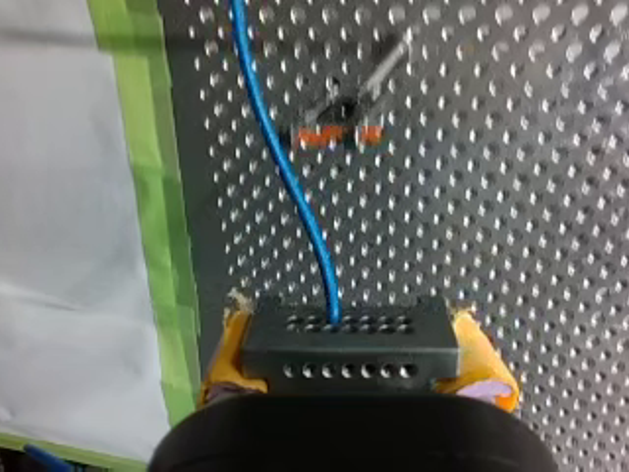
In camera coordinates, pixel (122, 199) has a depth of 47.2cm.
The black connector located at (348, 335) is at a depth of 12.1cm.
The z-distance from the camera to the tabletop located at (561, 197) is 36.7cm.
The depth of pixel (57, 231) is 51.7cm.
